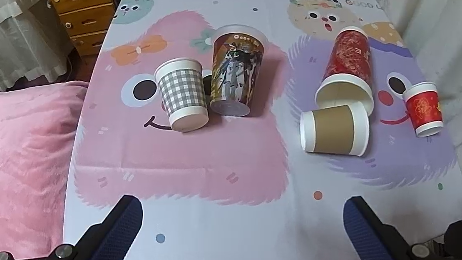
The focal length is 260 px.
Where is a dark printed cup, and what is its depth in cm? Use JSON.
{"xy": [238, 45], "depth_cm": 35.9}
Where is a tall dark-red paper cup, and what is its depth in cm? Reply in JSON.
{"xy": [346, 78], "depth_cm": 33.1}
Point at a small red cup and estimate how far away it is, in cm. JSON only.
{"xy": [421, 97], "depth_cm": 36.5}
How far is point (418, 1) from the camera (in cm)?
46.8
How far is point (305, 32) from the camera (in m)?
0.501
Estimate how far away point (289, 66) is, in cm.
44.9
